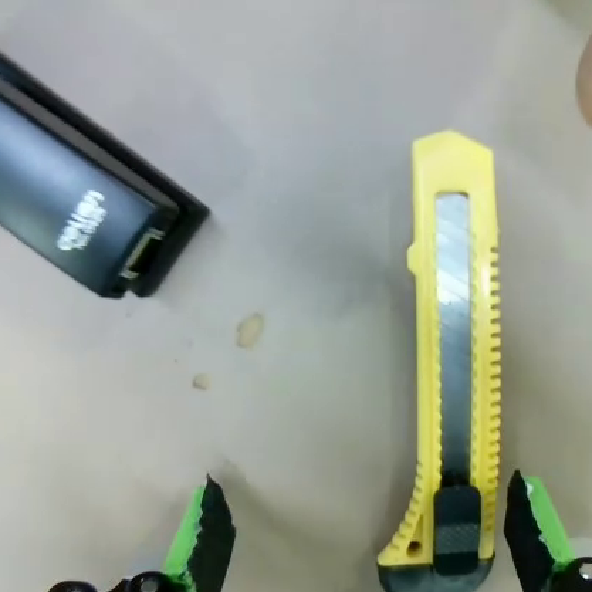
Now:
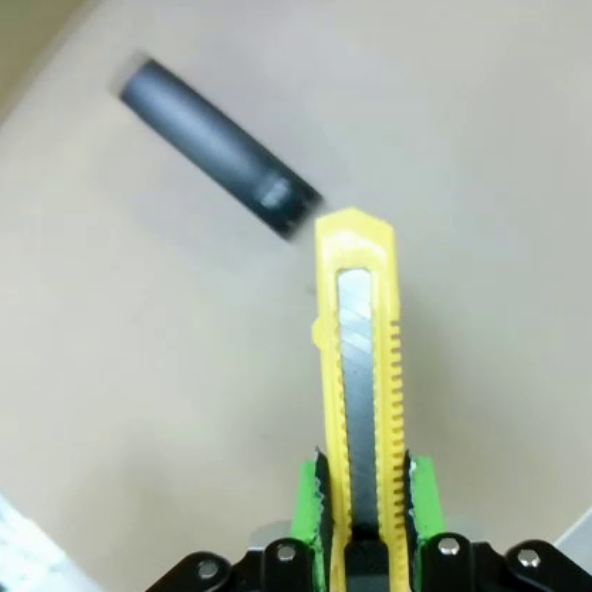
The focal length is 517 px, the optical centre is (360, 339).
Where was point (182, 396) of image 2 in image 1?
[39, 531]
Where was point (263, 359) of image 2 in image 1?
[134, 486]
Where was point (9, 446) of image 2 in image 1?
out of view
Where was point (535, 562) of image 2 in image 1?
on the gripper
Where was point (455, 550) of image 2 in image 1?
on the gripper
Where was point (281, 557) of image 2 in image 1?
on the gripper
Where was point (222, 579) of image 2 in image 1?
on the gripper
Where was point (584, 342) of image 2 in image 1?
out of view
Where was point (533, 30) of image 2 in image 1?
out of view
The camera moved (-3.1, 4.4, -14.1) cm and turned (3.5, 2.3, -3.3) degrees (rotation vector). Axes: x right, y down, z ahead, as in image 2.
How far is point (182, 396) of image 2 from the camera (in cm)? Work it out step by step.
Match in image 1: (39, 531)
Lens distortion: too large to triangulate
Estimated depth ≈ 29.9 cm
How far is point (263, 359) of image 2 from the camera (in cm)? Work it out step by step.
Match in image 1: (134, 486)
Lens distortion: too large to triangulate
Estimated depth ≈ 29.7 cm
